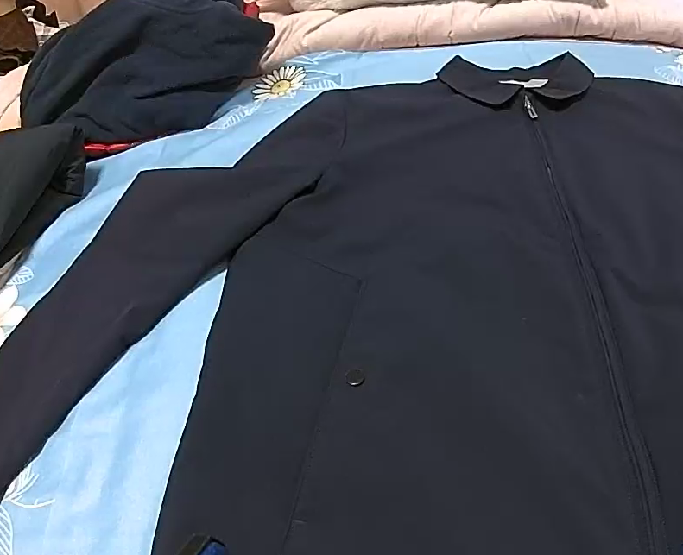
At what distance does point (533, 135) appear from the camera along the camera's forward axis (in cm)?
48.4

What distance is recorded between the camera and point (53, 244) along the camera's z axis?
1.841ft

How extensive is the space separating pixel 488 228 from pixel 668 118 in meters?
0.28

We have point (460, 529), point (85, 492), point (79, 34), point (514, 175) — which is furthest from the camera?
point (79, 34)

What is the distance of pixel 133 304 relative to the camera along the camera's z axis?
0.41 meters

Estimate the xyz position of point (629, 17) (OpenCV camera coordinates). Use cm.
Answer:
(40.2, -42.9, 66.7)

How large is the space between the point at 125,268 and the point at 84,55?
404mm

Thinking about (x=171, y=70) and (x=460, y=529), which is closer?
(x=460, y=529)

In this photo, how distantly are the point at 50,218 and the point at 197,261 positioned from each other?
1.008 ft

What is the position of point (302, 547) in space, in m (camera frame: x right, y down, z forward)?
(-0.024, 0.133, 0.243)

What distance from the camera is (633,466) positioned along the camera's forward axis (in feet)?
0.75

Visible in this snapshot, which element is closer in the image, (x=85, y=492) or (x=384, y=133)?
(x=85, y=492)

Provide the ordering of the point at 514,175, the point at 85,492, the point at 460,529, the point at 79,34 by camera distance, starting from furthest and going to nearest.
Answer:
the point at 79,34 > the point at 514,175 > the point at 85,492 > the point at 460,529

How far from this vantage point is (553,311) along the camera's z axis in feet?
1.04

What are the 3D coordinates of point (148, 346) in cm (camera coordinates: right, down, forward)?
(-14.8, 4.5, 38.6)

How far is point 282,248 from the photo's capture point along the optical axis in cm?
41.7

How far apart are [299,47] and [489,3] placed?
283mm

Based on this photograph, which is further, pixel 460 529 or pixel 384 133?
pixel 384 133

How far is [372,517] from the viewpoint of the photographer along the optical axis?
0.25m

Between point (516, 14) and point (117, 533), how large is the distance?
0.78m

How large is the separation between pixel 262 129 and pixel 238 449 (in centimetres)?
42.2

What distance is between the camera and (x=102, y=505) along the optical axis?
0.29m

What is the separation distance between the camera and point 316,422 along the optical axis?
297 mm
